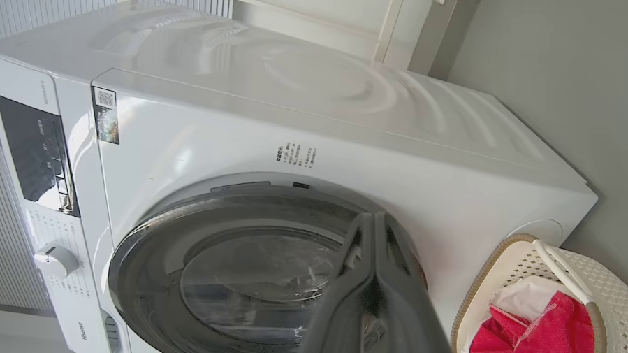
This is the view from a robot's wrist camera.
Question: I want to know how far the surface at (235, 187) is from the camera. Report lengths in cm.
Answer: 40.8 cm.

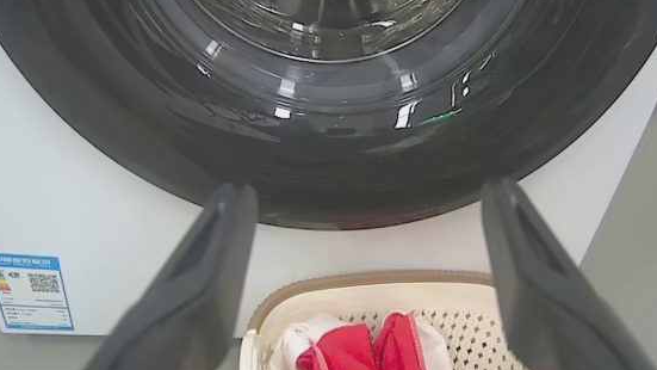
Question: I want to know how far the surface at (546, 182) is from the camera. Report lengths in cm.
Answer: 48.4 cm.

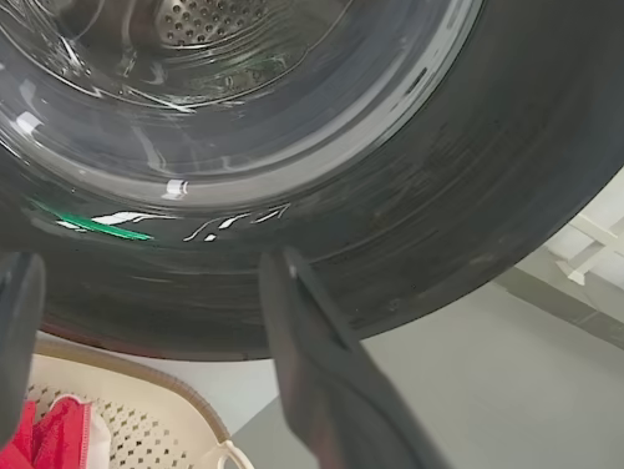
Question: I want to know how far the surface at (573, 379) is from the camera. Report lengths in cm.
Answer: 156.5 cm.

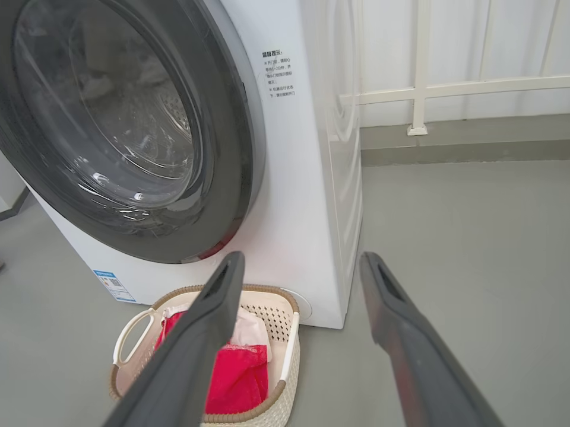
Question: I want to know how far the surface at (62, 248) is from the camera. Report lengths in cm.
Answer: 102.5 cm.

